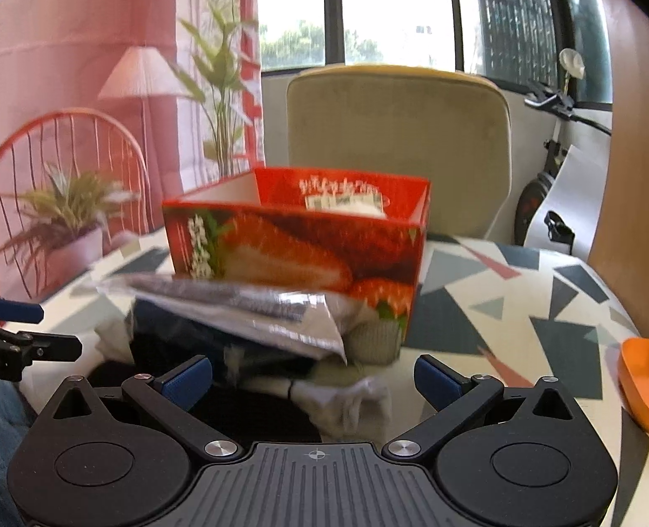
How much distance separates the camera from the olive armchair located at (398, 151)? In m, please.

Its depth is about 0.520 m.

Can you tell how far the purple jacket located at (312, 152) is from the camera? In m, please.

I can't spot any purple jacket.

